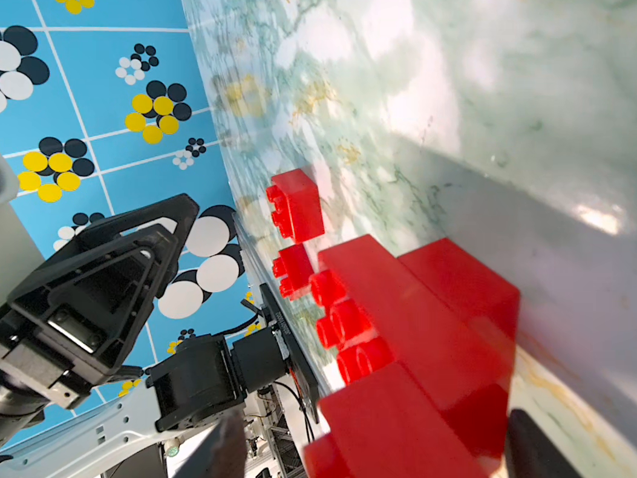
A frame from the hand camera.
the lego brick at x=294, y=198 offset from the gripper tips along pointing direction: 137 mm
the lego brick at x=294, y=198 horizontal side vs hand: Left
